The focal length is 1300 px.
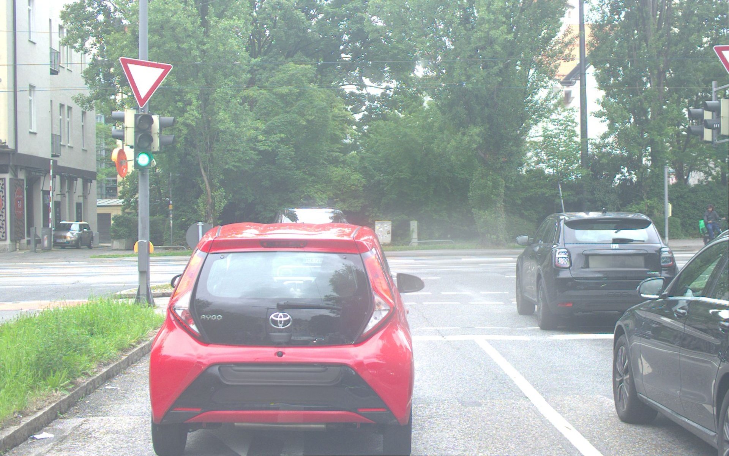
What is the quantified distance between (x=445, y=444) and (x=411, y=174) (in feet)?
161

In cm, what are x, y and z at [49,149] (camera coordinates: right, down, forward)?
(-1516, -354, 6301)

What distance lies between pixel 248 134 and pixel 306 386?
4385cm

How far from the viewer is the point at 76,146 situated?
72672 millimetres

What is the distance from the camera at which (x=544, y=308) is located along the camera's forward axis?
744 inches

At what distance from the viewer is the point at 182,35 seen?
51329 millimetres

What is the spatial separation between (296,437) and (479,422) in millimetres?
2245

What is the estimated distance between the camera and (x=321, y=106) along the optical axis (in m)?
59.1

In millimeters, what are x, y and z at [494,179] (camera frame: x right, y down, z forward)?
(5270, -1734, 51778)

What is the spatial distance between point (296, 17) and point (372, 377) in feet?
200

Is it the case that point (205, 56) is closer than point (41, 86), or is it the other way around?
point (205, 56)

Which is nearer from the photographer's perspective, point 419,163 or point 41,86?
point 419,163

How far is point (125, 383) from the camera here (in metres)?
11.4

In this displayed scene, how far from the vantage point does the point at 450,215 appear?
5845 cm

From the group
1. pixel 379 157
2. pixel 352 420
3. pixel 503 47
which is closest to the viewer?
pixel 352 420

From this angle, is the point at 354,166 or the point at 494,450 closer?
the point at 494,450

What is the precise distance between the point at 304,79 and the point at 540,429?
51121 millimetres

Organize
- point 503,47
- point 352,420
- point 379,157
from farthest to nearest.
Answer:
point 379,157
point 503,47
point 352,420

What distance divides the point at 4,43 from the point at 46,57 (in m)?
4.41

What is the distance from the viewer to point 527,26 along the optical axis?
168 feet

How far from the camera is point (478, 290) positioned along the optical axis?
24.7 metres

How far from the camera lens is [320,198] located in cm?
5801

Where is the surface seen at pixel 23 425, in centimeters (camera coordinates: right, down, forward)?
(-223, 132, 856)
